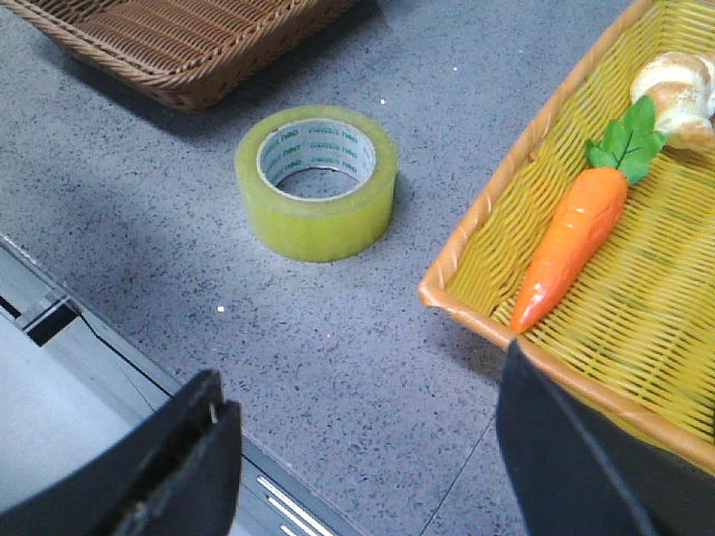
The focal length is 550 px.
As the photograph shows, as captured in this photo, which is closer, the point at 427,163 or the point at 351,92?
the point at 427,163

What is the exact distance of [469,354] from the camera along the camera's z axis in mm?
342

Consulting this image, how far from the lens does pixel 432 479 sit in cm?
29.9

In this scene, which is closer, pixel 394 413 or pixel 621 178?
pixel 394 413

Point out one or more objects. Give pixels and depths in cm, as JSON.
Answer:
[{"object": "toy carrot", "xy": [572, 247], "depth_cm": 34.7}]

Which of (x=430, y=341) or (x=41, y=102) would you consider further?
(x=41, y=102)

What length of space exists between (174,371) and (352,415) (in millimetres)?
111

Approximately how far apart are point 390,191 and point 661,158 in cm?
22.6

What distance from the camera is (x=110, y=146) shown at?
44.8cm

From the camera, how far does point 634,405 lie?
25.6 cm

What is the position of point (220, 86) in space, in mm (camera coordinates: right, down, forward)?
(-108, -136, 446)

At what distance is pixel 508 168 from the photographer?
13.81 inches

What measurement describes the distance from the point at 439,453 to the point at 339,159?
0.229m

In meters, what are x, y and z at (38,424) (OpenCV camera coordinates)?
(-0.571, 0.308, 1.005)

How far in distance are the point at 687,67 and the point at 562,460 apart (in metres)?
0.428

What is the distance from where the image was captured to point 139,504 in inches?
2.84

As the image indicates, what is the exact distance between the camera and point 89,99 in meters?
0.481

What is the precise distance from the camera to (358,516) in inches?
11.30
